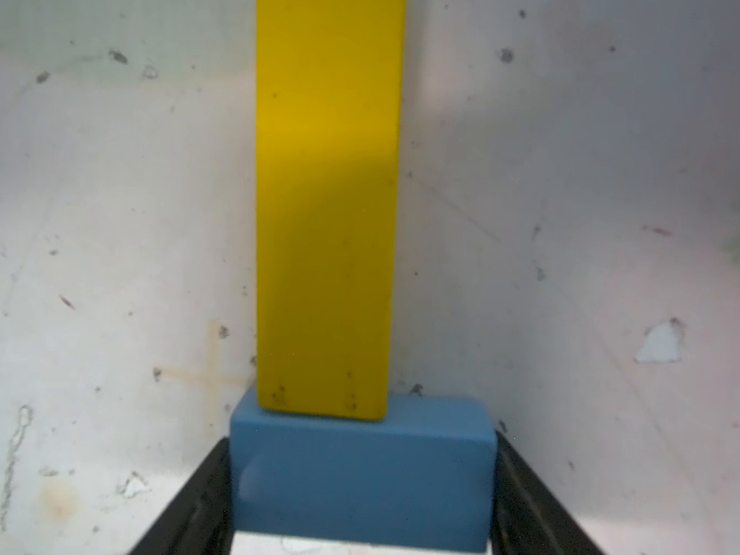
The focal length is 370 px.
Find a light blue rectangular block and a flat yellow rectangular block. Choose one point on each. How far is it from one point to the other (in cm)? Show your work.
Light blue rectangular block: at (358, 489), depth ≈ 8.0 cm
Flat yellow rectangular block: at (331, 181), depth ≈ 7.5 cm
Offset in the image plane ≈ 6.2 cm
Depth offset = 8.0 − 7.5 = 0.5 cm
Total distance = √(offset in the image plane² + depth offset²) = √(6.2² + 0.5²) = 6.2 cm
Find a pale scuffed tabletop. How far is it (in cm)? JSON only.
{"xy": [45, 181], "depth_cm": 9.8}
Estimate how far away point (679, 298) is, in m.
0.085
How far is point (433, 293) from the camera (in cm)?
8.9
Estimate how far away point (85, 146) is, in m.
0.096
